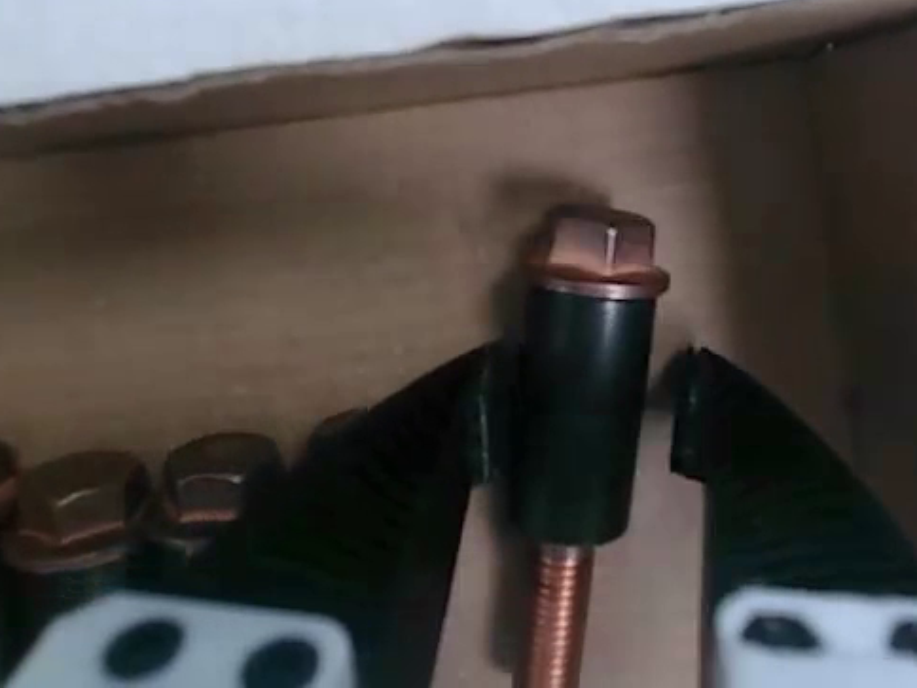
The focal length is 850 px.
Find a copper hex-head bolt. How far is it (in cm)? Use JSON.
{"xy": [80, 508], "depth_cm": 11.4}
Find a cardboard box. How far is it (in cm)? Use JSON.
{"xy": [252, 251], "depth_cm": 12.5}
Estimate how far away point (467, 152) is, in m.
0.12
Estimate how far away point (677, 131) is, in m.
0.12
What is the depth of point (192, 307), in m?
0.13
